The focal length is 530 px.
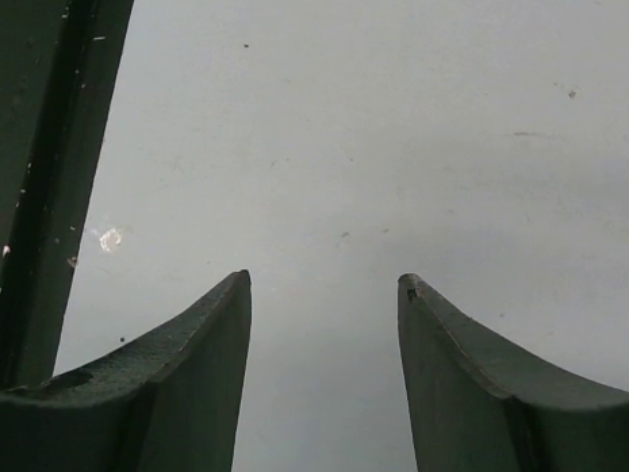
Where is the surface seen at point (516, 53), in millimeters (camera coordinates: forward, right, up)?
(286, 111, 101)

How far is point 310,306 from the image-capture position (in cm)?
26.5

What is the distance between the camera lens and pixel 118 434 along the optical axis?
0.192ft

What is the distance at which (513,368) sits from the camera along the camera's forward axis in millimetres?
81

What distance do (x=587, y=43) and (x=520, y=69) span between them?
0.04 metres

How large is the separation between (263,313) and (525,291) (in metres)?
0.13

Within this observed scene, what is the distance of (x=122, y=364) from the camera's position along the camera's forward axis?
8.6 cm

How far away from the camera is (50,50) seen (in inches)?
11.44

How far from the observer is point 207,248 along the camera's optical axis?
0.27 m

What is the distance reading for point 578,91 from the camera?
28.1 centimetres

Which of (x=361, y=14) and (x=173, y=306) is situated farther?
(x=361, y=14)

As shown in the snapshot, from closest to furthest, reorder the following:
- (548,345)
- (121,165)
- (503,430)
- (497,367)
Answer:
(503,430) < (497,367) < (548,345) < (121,165)

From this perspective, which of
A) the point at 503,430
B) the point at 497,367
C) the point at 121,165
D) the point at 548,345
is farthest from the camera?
the point at 121,165

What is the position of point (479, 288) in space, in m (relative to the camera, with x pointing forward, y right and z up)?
(0.265, 0.083, -0.026)

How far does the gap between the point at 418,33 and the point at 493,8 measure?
0.04m

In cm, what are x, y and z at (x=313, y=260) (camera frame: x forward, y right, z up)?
(26.9, -0.1, -1.2)

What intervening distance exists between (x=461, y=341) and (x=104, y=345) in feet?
0.71

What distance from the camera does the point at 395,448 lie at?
0.829ft

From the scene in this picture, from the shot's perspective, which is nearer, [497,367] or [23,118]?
[497,367]

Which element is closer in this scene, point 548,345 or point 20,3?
point 548,345

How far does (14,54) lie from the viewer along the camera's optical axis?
0.952ft

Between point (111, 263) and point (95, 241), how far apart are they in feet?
0.05

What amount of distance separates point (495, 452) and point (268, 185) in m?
0.22
